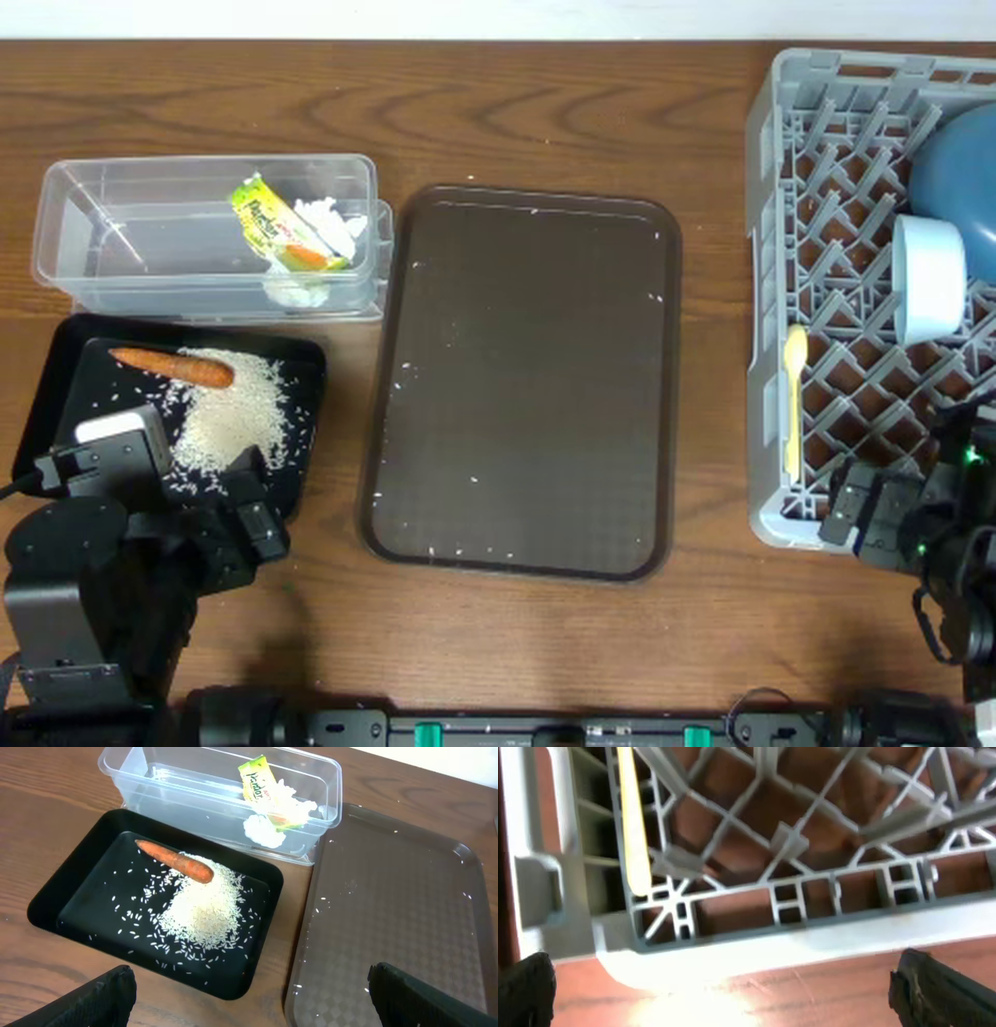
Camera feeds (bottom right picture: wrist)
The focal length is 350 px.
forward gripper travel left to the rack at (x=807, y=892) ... 4.5 in
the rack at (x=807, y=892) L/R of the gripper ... Right
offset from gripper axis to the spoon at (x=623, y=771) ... Left by 2.3 in and up by 1.2 in
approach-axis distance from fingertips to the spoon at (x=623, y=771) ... 5.5 in
